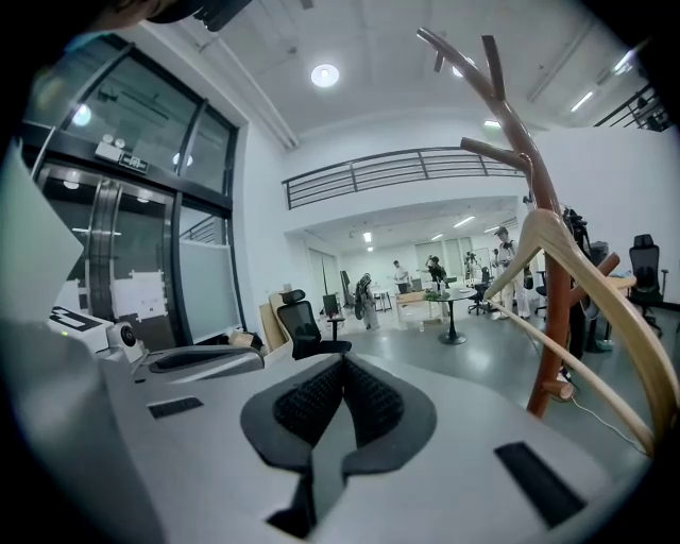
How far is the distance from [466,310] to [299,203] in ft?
17.178

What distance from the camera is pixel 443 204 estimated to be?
3.317 m

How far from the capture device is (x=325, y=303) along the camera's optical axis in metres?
5.183

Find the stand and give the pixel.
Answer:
(545, 186)

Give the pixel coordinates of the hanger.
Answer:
[595,309]

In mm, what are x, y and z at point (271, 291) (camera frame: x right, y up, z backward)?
(-1381, -378, -2951)

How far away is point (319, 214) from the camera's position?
3.610 metres

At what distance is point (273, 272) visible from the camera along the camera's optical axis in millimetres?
3119

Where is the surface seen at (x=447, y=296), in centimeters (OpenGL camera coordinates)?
(160.4, -37.9, -218.6)

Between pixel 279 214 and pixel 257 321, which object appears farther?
pixel 279 214

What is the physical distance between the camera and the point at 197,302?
176.9cm

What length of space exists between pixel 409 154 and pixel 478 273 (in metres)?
5.171

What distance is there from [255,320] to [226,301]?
57.5cm

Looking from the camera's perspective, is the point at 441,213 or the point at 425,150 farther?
the point at 441,213

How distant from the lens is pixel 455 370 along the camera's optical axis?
1.595 m

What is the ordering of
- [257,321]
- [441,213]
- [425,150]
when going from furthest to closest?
[441,213]
[425,150]
[257,321]

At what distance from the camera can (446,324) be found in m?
3.125

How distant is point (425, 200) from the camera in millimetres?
3173

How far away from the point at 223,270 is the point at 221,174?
77.22 inches
